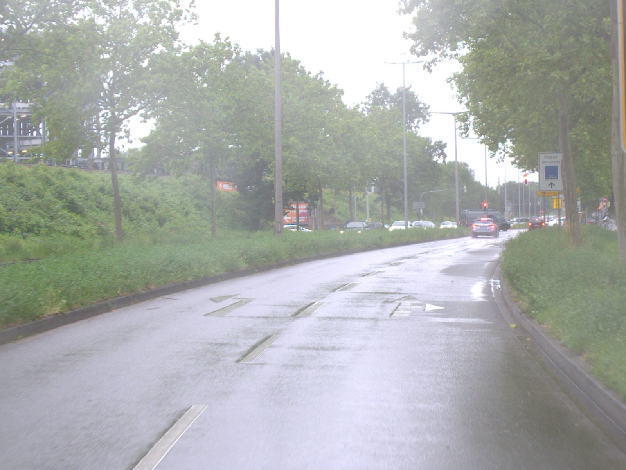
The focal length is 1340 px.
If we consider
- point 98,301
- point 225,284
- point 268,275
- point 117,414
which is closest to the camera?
point 117,414

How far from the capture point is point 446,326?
1686 centimetres

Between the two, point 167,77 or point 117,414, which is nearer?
point 117,414

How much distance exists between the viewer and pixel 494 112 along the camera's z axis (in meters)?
16.7

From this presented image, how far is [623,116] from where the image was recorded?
16459mm

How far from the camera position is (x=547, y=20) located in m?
16.5

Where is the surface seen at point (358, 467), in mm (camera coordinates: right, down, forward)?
(271, 1381, 8013)

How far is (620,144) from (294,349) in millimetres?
4953

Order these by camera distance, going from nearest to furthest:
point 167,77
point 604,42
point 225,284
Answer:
point 604,42 < point 225,284 < point 167,77

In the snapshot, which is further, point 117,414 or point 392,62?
point 392,62

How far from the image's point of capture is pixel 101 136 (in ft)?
192

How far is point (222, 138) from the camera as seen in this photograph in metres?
66.9

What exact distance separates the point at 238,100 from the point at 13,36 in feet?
86.0

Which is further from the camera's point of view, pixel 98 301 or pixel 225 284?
pixel 225 284

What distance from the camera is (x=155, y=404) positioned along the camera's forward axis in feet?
34.5

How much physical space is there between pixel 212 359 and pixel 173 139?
54.8 metres

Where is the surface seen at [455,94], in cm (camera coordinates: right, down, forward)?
(177, -173, 1667)

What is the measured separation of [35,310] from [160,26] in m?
37.5

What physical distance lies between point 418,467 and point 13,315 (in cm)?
859

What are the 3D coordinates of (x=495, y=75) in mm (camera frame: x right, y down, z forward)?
(2271, -1972, 16680)

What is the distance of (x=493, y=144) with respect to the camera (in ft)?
54.8

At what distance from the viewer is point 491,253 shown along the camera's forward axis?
16.6 metres

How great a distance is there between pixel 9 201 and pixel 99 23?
27.9m
